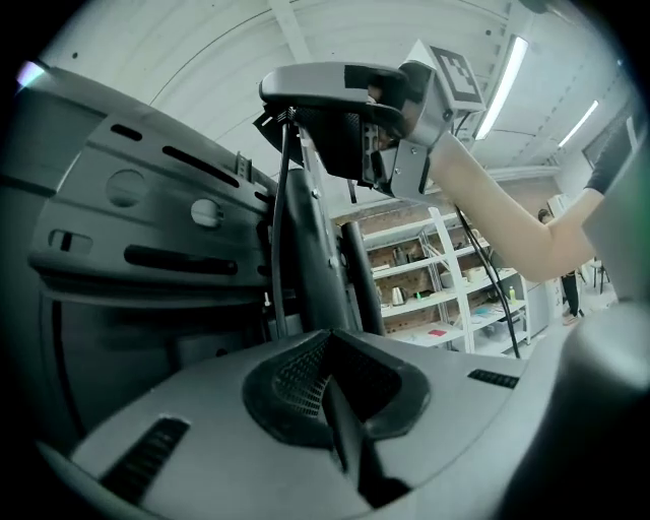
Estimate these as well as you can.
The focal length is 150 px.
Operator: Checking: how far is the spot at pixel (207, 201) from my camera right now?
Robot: approx. 0.109 m
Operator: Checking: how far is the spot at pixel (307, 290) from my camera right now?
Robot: approx. 0.150 m
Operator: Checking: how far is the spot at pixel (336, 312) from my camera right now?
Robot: approx. 0.147 m
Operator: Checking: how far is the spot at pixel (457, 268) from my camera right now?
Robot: approx. 1.310 m
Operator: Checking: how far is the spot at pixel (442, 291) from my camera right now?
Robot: approx. 1.603 m
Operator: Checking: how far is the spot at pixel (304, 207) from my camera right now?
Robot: approx. 0.170 m
